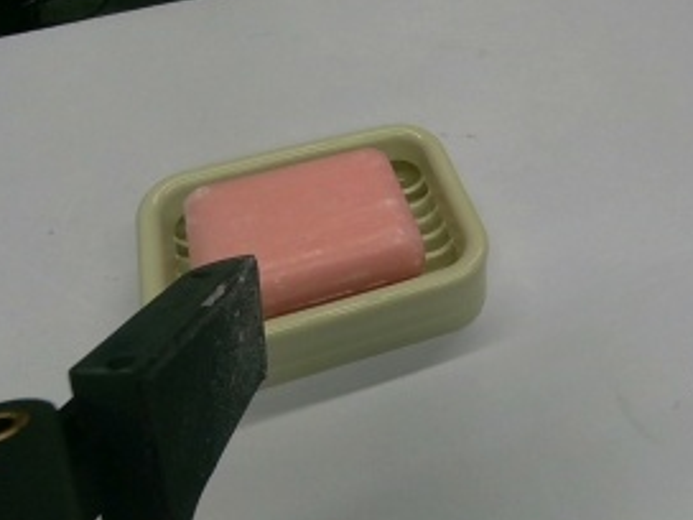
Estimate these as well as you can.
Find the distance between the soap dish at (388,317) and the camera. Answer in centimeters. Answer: Roughly 19.3 centimeters.
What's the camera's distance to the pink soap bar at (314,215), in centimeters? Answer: About 18.9 centimeters.
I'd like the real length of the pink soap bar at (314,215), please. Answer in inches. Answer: I'd guess 2.9 inches.
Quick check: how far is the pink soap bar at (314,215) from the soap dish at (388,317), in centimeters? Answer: Straight line: 4.3 centimeters.
